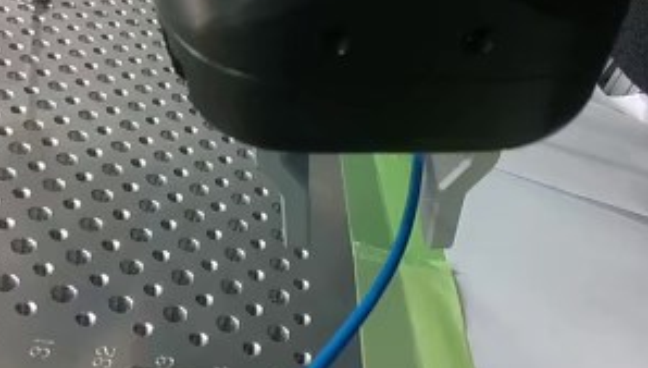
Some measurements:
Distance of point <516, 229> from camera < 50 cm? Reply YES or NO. YES.
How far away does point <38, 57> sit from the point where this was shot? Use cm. 36.1 cm.
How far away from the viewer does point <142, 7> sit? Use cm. 45.2 cm.
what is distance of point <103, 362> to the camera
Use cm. 21.8 cm.
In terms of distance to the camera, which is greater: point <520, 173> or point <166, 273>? Point <520, 173>.
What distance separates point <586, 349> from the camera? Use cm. 30.8 cm.
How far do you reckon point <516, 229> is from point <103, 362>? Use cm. 24.5 cm.
